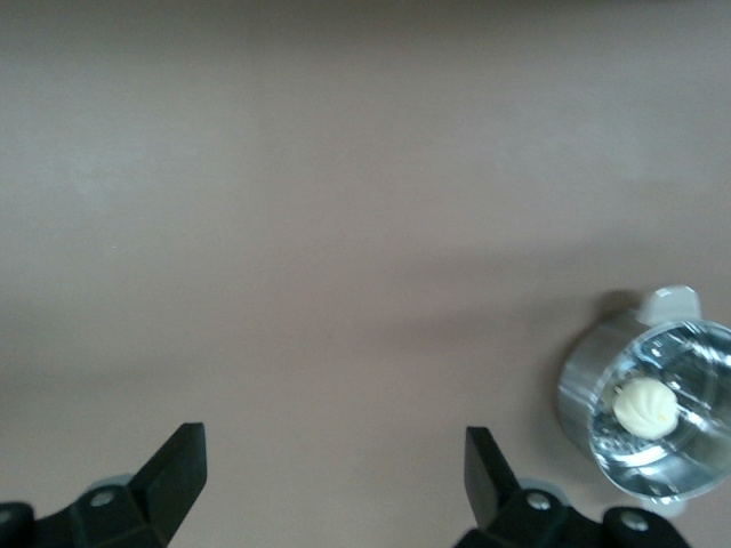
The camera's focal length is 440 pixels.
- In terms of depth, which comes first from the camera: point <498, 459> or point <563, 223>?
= point <498, 459>
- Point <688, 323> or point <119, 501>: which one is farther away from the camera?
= point <688, 323>
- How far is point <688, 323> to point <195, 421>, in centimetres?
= 63.5
